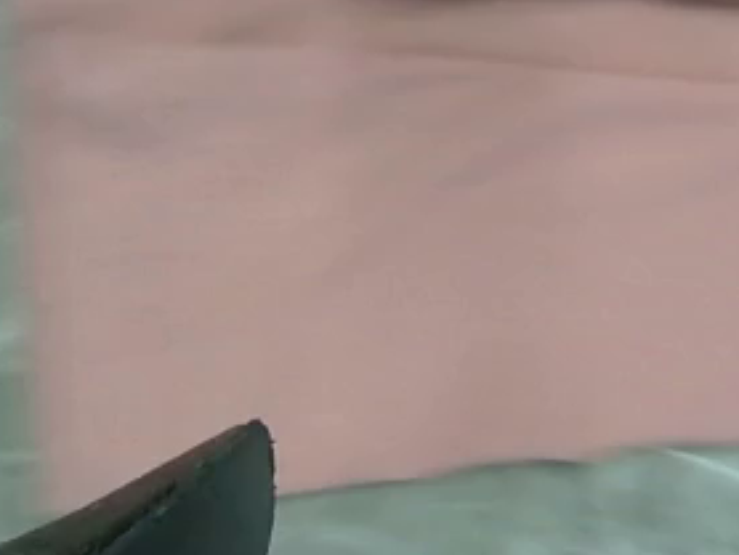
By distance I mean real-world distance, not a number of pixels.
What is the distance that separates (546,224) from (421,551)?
0.351 ft

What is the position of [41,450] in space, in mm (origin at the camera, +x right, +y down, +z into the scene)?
(-87, 47, 300)

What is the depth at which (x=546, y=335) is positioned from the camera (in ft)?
1.055

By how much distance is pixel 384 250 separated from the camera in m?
0.313

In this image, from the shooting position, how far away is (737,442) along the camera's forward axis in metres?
0.333

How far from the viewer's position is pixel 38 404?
0.981 feet

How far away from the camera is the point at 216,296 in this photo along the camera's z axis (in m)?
0.306

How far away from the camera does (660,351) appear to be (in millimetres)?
328

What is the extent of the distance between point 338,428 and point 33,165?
109 millimetres

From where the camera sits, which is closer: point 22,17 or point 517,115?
point 22,17

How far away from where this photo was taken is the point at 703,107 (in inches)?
12.89

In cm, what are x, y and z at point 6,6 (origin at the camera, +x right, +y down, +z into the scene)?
(-9.3, -7.1, 29.6)

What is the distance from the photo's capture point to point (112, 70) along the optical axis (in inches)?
11.82

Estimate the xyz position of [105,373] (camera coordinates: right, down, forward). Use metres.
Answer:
(-0.071, 0.027, 0.302)

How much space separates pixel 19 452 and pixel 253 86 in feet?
0.388

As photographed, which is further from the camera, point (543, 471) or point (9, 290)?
point (543, 471)

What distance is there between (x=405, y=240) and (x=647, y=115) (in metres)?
0.087

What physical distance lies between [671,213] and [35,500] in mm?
204

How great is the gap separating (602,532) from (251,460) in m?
0.210

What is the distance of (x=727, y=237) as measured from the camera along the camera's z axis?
330 mm
